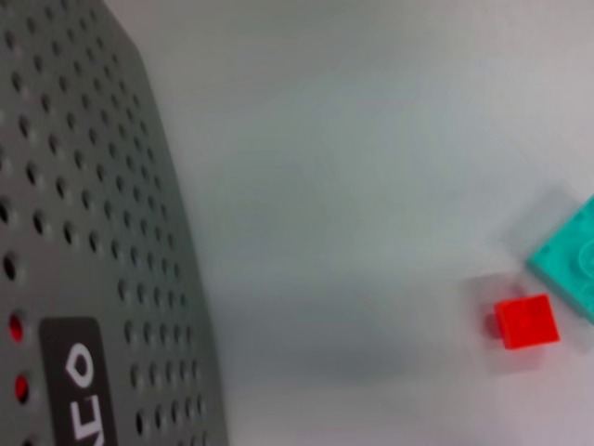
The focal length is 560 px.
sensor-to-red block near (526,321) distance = 7.2 in
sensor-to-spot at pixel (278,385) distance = 7.9 in
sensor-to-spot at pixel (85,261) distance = 4.8 in
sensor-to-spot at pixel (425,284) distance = 7.9 in
